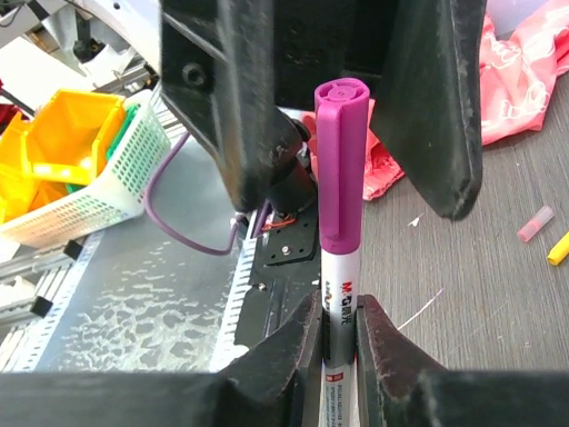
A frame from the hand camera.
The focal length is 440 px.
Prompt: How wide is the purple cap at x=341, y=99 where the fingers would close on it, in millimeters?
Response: 11

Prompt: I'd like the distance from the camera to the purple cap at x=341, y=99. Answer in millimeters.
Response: 93

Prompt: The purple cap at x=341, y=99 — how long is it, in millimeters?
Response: 43

